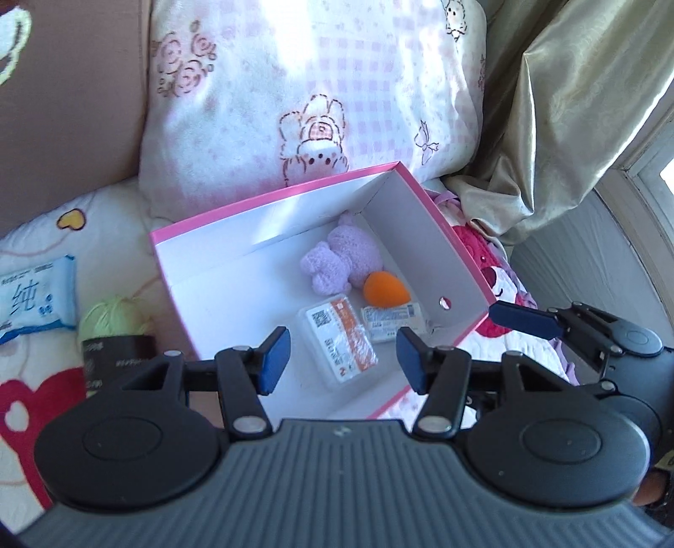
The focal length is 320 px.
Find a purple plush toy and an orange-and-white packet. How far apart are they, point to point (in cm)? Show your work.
Purple plush toy: pixel (342, 261), depth ≈ 34.7 cm
Orange-and-white packet: pixel (342, 342), depth ≈ 30.6 cm
Difference in the image plane ≈ 8.0 cm
Depth difference = 34.7 - 30.6 = 4.1 cm
Straight-line distance = √(difference in the image plane² + depth difference²) = √(8.0² + 4.1²) = 9.0 cm
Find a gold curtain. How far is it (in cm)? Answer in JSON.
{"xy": [568, 106], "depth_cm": 43.1}
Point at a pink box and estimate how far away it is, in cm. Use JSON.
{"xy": [274, 195], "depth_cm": 27.0}
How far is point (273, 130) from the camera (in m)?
0.311
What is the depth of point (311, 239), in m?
0.384
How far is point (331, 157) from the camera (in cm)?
36.7
